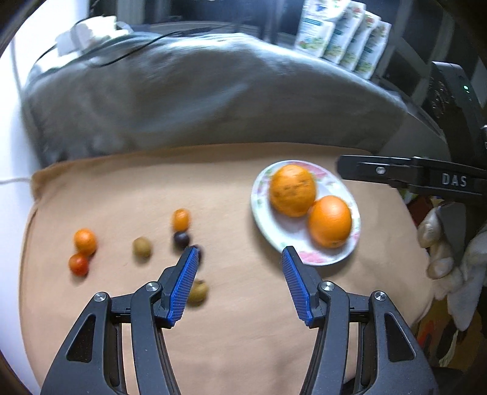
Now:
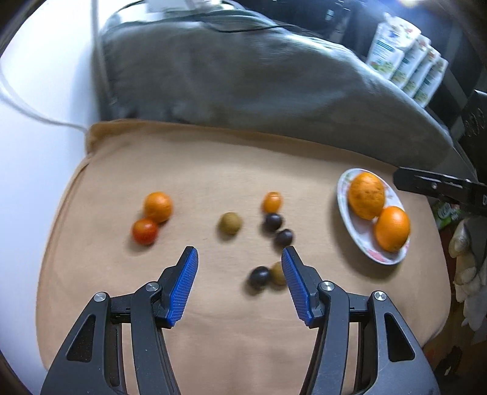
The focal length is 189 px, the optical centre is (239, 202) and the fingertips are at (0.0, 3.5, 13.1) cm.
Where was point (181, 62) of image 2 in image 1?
[86, 101]
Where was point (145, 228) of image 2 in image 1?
[76, 263]
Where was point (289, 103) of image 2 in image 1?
[187, 112]
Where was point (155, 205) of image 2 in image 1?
[80, 241]
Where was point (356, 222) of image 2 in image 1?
[286, 222]
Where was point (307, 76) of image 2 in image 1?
[200, 79]
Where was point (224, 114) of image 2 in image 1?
[132, 139]
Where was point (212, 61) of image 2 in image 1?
[108, 93]
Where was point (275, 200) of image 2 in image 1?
[181, 217]
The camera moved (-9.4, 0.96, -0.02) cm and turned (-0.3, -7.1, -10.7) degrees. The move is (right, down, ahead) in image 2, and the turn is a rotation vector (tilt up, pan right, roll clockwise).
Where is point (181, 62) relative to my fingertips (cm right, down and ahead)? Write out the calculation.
Match in image 1: (86, 101)
Lens distortion: too large to triangulate
Depth by eye ≈ 20.8 cm
Right of the camera ≈ -8.4 cm
Down from the camera ≈ -20.4 cm
Offset = (right, down, depth) - fingertips = (-8.4, -20.4, 20.8) - (0.0, 3.5, 13.1) = (-8.4, -23.9, 7.7) cm
Between the fingers? no
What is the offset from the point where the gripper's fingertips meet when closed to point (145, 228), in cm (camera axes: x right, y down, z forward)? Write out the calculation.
Match in image 1: (76, 263)
Lens distortion: too large to triangulate
Depth by eye ≈ 18.9 cm
Right of the camera ≈ -10.5 cm
Down from the camera ≈ 2.9 cm
Offset = (right, down, depth) - fingertips = (-10.5, 2.9, 18.9) - (0.0, 3.5, 13.1) = (-10.5, -0.6, 5.8) cm
Between the fingers? no
